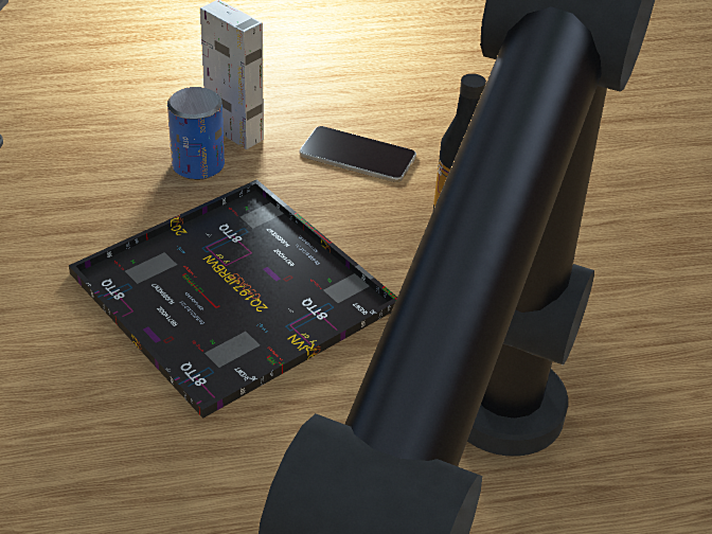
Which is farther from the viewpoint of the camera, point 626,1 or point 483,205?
point 626,1

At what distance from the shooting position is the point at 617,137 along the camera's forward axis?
1.706 m

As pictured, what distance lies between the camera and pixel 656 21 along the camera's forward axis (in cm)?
196.1

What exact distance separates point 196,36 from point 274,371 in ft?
2.501

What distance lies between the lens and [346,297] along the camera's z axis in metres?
1.422

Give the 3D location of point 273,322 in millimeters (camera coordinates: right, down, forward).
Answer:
(-99, 67, 1383)

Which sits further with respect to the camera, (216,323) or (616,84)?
(216,323)

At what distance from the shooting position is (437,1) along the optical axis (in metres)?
1.982

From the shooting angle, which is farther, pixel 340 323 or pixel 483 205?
pixel 340 323

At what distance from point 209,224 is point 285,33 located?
0.502 meters

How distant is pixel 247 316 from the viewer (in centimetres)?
138.9

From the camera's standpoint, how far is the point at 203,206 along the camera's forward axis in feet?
4.996

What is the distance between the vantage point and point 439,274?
750 mm

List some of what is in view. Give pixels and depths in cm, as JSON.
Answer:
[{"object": "can", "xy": [196, 132], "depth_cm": 152.9}, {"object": "box", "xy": [234, 69], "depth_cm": 156.8}, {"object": "phone", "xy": [358, 154], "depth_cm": 163.4}, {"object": "tray", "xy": [232, 295], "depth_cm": 141.5}]

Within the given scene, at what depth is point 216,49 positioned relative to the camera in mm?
1574

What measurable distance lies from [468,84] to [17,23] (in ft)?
2.867

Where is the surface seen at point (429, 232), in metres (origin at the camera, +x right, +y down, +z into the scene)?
(0.050, -0.023, 0.782)

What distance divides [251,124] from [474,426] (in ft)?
1.974
